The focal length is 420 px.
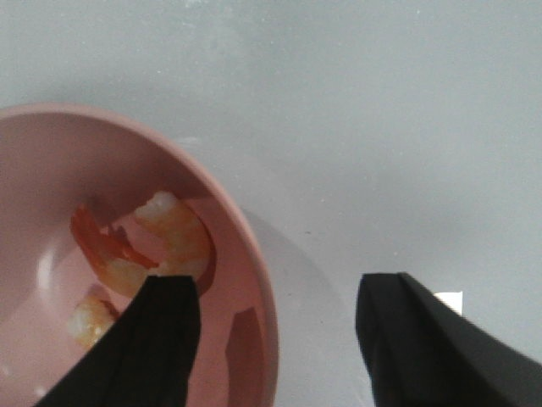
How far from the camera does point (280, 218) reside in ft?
0.574

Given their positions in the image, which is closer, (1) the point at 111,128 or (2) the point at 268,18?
(1) the point at 111,128

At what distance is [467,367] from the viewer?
0.241 feet

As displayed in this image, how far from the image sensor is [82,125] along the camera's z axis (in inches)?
5.09

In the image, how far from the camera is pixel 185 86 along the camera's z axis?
17.9cm

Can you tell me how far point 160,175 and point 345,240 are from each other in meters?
0.079

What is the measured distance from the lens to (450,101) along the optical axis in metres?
0.166

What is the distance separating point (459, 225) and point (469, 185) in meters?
0.016

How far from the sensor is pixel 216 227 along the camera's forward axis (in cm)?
16.0

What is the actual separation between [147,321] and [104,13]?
0.476ft

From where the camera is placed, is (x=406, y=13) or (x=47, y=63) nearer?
(x=406, y=13)

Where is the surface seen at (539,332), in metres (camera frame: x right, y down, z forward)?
(0.105, 0.054, 0.163)

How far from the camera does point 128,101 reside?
18.3cm

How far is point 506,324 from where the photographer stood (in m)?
0.165

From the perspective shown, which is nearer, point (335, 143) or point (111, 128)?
point (111, 128)

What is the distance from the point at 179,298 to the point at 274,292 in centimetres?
7.5

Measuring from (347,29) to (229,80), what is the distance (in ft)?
0.173

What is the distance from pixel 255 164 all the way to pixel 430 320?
10.3 cm

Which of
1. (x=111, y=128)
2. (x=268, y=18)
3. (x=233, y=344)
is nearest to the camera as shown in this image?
(x=111, y=128)

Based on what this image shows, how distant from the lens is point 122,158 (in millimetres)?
147

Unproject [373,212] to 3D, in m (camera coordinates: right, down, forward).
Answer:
(0.043, 0.008, 0.171)

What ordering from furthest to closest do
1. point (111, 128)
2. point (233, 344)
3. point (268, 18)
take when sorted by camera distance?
point (268, 18) → point (233, 344) → point (111, 128)

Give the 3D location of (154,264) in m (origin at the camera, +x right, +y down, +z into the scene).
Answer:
(-0.046, 0.028, 0.168)
